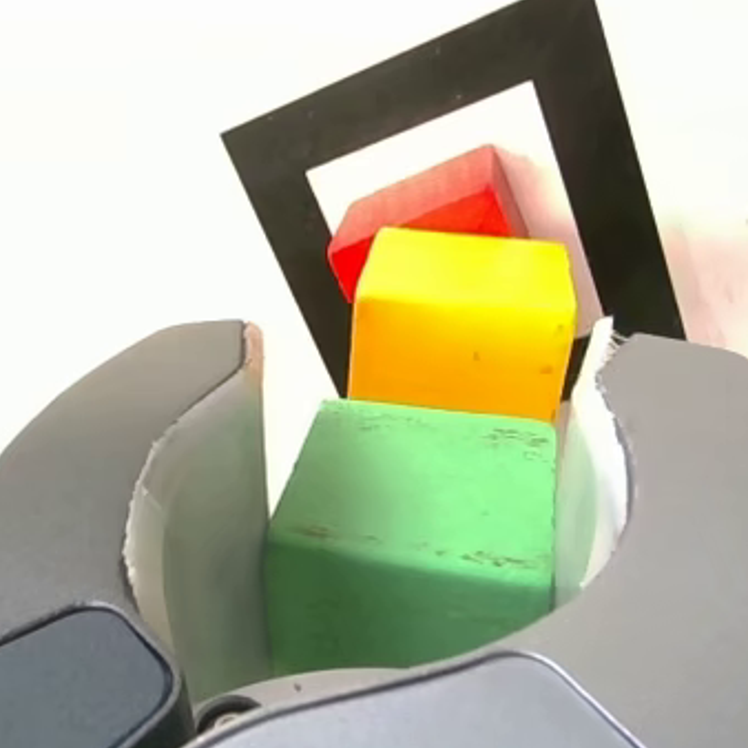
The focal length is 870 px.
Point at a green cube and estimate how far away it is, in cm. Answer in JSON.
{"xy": [408, 554], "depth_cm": 10.8}
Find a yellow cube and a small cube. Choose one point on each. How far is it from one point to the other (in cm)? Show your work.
Yellow cube: at (461, 321), depth ~ 16.1 cm
Small cube: at (461, 193), depth ~ 19.8 cm
Gap in the image plane ~ 3.4 cm
Depth gap = 19.8 - 16.1 = 3.7 cm
Distance = sqrt(gap in the image plane**2 + depth gap**2) = sqrt(3.4**2 + 3.7**2) = 5.0 cm
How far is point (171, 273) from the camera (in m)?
0.26
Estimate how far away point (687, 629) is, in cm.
6.3
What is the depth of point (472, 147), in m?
0.22
